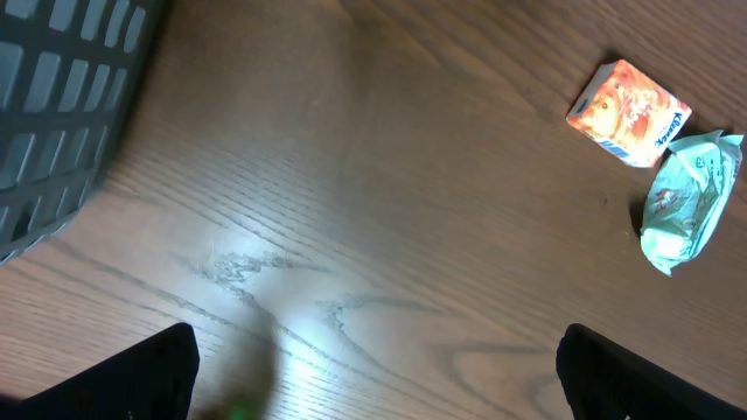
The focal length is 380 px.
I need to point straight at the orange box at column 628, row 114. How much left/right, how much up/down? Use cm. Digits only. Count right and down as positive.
[+18.8, -1.3]
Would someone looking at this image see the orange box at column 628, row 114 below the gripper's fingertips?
no
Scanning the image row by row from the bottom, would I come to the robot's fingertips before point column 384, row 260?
yes
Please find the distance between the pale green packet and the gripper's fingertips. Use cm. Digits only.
33.9
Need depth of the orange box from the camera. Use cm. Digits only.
27.9
